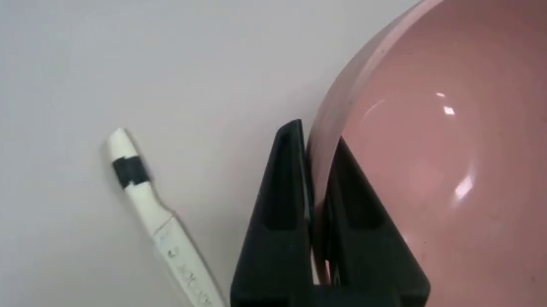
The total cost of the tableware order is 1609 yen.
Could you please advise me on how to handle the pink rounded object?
Keep it steady and avoid tipping it.
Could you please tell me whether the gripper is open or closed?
The gripper looks closed, with its fingers on either side of the pink object's rim.
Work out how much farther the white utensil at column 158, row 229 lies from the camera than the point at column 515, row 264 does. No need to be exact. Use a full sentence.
The distance from the camera to the white utensil at column 158, row 229 minus the distance to the point at column 515, row 264 comes out to 5 inches.
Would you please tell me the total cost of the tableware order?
The total cost of the tableware order is 1609 yen.
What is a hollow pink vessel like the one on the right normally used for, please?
A vessel like this is normally used to hold food or drink.
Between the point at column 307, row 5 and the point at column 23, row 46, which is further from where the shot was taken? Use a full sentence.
Of the pair the point at column 23, row 46 and the point at column 307, row 5, the one farther out is the point at column 307, row 5.
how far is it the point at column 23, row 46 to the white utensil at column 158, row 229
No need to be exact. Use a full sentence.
The estimated distance from the white utensil at column 158, row 229 to the point at column 23, row 46 is 10 inches.
